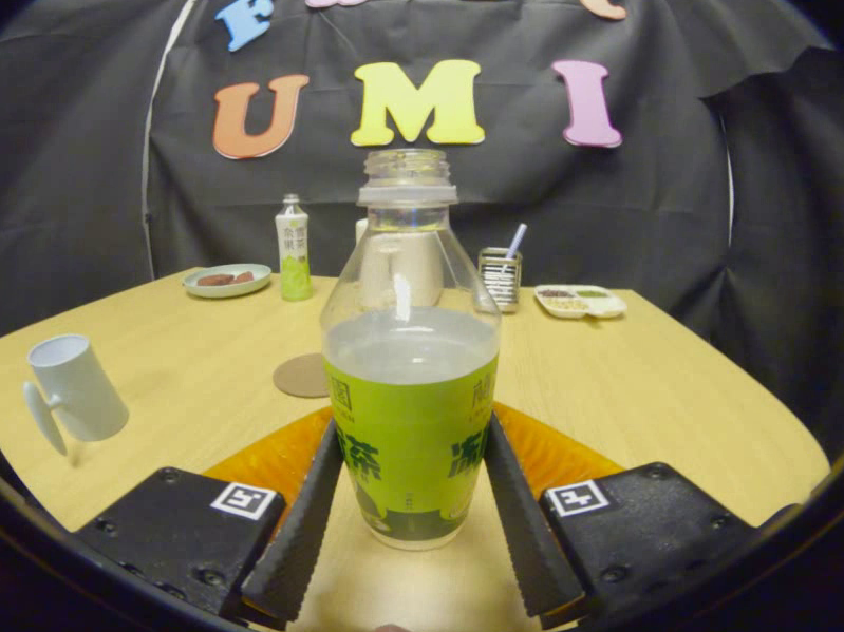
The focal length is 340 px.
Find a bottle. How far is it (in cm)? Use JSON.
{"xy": [412, 312], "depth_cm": 9.8}
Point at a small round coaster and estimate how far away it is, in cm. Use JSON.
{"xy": [300, 376], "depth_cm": 33.5}
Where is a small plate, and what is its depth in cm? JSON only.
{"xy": [210, 291], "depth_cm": 58.3}
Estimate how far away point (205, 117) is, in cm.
80.8
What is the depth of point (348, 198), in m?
0.810
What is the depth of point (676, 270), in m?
0.690
